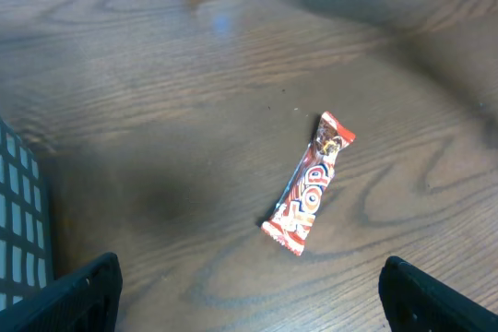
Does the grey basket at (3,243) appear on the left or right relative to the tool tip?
Left.
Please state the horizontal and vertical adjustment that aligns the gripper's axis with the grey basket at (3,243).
Left: 172 millimetres, then down: 67 millimetres.
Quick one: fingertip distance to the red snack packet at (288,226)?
251 millimetres.
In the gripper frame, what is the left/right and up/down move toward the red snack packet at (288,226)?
Right: 41 millimetres, then down: 139 millimetres.
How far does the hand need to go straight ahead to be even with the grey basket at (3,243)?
90 millimetres.
